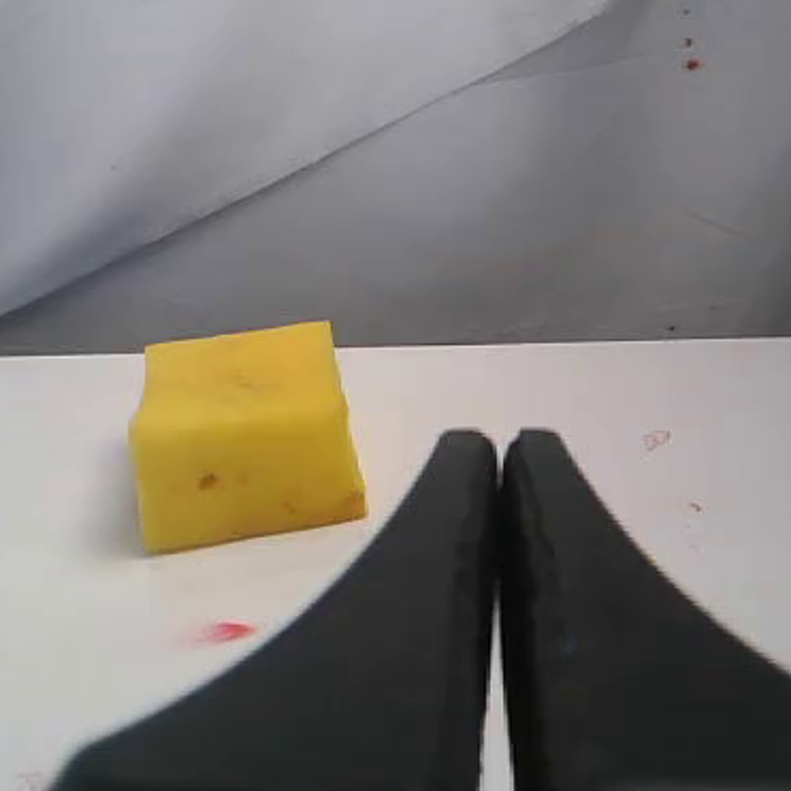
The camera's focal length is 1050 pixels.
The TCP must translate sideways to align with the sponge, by eleven centimetres to the left.
